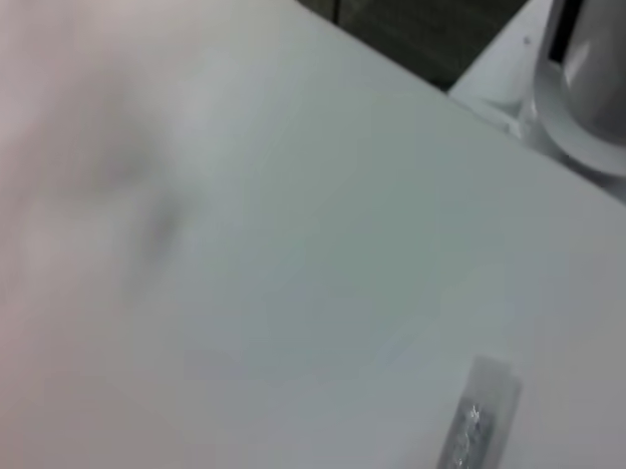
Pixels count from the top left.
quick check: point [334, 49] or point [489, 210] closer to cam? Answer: Point [489, 210]
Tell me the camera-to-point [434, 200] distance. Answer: 10.9 inches
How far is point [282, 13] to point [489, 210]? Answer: 6.1 inches
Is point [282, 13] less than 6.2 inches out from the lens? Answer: No
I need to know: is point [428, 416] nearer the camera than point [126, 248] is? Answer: Yes
